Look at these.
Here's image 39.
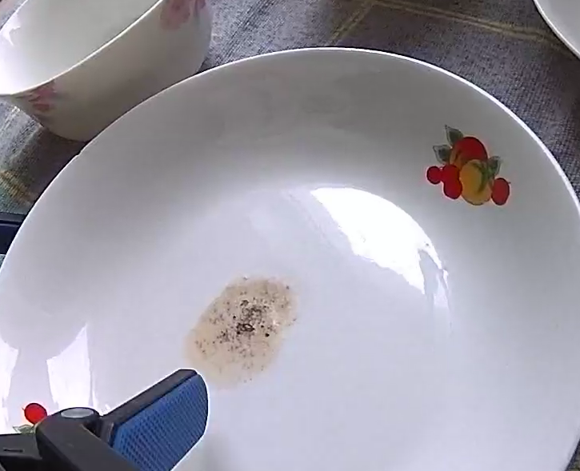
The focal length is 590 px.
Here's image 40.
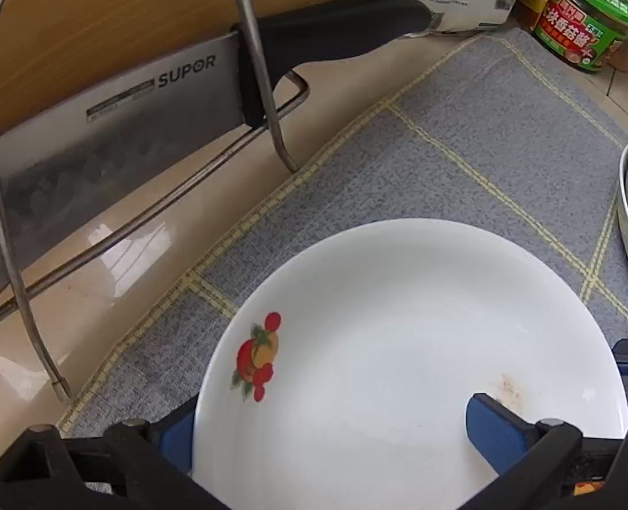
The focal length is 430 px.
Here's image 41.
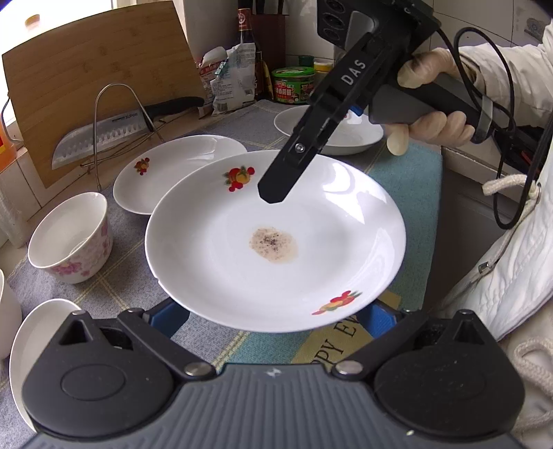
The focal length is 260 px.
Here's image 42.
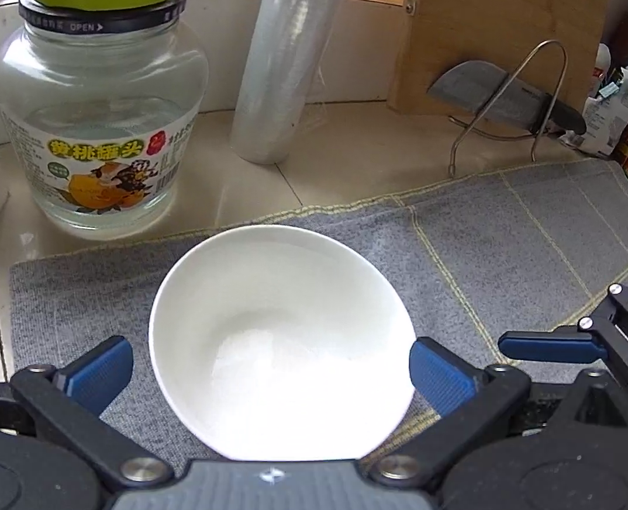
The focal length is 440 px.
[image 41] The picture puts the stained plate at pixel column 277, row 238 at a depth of 0.183m.
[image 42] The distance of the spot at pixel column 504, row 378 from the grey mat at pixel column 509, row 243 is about 0.276m.
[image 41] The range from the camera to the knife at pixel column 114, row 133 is 0.325m.
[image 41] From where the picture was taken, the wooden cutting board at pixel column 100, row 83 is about 0.288m away.
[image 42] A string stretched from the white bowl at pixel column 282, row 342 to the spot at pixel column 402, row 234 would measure 0.127m.
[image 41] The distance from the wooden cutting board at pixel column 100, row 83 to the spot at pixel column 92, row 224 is 0.238m.
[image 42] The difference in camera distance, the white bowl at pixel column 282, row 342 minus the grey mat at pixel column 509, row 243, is -0.125m.
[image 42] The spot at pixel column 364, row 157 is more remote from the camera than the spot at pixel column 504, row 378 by 0.257m.
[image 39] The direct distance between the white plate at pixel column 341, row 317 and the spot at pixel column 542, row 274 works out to 0.057m.
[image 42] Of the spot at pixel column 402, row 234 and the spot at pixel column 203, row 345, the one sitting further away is the spot at pixel column 402, row 234.
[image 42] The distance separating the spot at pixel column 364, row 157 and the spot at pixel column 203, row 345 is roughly 0.222m.
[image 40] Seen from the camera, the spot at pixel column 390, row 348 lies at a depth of 0.155m.
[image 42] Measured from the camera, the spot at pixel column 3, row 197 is 0.213m away.
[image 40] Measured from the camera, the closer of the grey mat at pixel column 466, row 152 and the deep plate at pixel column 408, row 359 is the deep plate.
